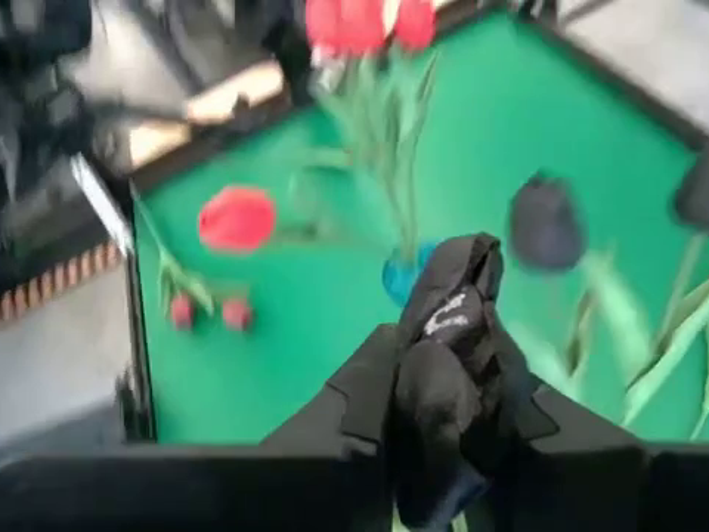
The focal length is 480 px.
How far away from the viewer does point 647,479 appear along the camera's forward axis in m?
0.039

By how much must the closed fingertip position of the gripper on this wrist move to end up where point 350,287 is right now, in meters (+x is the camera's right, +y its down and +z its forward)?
(-0.019, 0.009, 0.493)

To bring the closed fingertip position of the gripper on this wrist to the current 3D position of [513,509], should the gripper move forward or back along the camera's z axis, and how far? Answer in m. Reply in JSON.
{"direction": "back", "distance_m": 0.040}

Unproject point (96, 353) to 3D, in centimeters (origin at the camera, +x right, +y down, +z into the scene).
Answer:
(-97.7, 33.4, 185.1)

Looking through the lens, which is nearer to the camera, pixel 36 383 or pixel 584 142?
pixel 584 142

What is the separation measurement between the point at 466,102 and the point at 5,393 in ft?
6.797

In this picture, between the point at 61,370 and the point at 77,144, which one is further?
the point at 61,370

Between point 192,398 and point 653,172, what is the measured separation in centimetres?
61.9

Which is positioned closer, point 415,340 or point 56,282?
point 415,340

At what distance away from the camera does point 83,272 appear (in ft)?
7.028

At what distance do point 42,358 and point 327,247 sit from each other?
5.934ft

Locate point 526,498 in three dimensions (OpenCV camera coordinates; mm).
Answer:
(24, 32, 64)

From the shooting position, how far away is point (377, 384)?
73mm

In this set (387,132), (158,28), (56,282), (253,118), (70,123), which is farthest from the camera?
(56,282)

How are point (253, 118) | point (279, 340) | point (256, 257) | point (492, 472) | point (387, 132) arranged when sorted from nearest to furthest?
point (492, 472)
point (387, 132)
point (279, 340)
point (256, 257)
point (253, 118)

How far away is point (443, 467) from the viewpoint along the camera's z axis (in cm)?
7.0

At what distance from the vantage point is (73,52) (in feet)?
1.633

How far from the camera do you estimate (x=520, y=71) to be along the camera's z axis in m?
0.717

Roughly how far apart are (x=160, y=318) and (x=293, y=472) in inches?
27.55

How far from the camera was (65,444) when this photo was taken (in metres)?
0.859

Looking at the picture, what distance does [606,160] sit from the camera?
58.1 cm

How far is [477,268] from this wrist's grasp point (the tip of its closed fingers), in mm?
28

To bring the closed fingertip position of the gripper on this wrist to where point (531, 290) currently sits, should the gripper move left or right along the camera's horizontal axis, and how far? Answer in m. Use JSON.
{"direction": "right", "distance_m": 0.181}

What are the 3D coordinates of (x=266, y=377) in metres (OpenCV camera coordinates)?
(-0.103, 0.132, 0.571)

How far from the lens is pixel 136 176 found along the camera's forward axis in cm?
85.8

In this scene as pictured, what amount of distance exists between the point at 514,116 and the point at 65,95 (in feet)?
1.793

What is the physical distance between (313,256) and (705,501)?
2.034 feet
